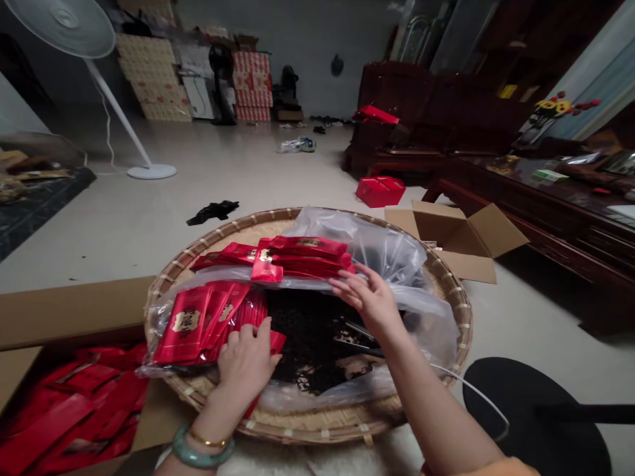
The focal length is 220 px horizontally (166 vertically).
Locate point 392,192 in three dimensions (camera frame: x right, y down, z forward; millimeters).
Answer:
(589, -467, 1746)

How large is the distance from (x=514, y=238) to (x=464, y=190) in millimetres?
624

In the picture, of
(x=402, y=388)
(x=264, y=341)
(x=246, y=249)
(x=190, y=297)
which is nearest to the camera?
(x=402, y=388)

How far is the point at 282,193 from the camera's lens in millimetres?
2021

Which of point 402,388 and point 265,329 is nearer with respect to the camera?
point 402,388

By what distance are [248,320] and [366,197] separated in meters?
1.614

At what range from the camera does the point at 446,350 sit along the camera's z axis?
386 millimetres

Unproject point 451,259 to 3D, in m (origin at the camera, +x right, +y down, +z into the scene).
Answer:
(0.507, 0.108, 0.829)

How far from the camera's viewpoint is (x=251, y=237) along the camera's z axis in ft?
2.270

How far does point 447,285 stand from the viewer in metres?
0.539

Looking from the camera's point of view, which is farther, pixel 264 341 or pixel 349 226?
pixel 349 226

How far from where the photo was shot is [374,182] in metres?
1.744

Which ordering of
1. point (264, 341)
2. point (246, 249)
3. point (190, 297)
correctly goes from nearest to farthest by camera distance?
point (264, 341) < point (190, 297) < point (246, 249)

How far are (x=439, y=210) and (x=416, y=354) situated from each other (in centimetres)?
111.0

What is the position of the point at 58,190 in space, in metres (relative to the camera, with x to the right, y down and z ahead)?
(-1.588, -0.388, 1.440)

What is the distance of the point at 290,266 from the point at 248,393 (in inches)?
9.55

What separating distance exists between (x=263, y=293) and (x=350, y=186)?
1.867m

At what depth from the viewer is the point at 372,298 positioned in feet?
0.994

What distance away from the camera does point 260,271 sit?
0.408 m

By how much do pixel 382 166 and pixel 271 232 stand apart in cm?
149.4

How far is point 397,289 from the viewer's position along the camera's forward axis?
1.327 ft

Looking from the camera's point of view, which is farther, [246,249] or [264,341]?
[246,249]

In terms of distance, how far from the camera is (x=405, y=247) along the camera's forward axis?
0.528 m
